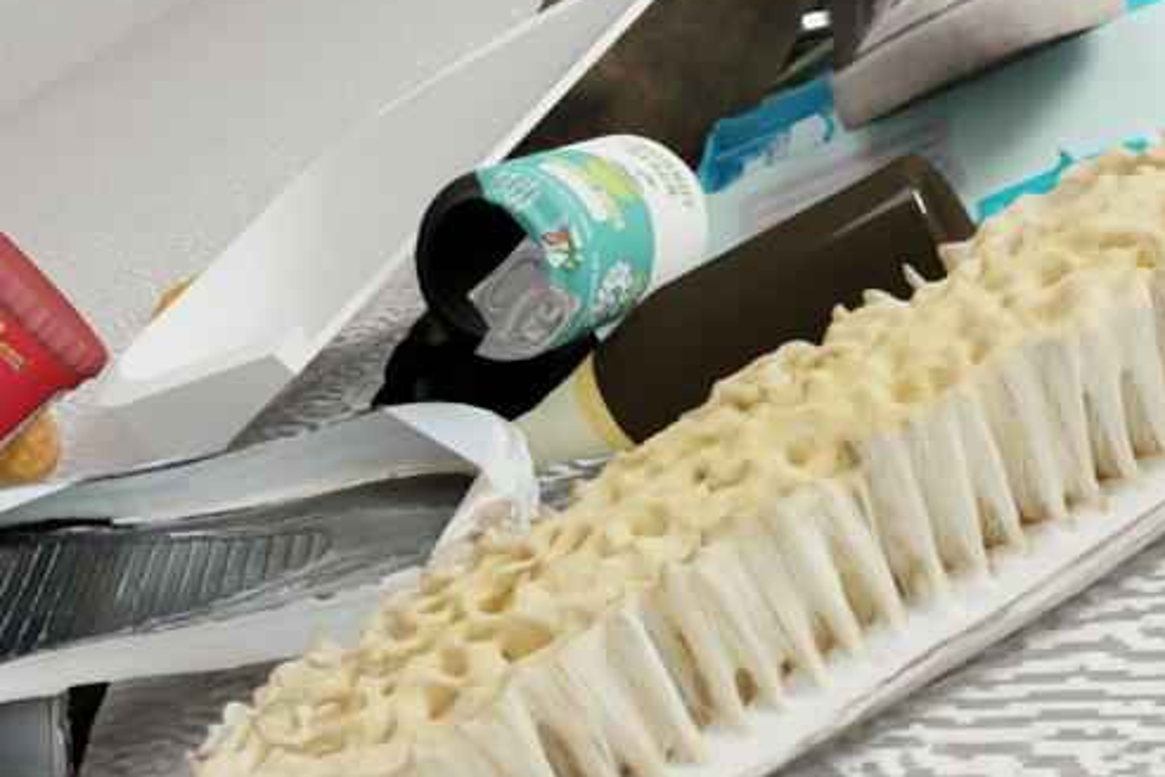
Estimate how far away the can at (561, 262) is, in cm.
64.1
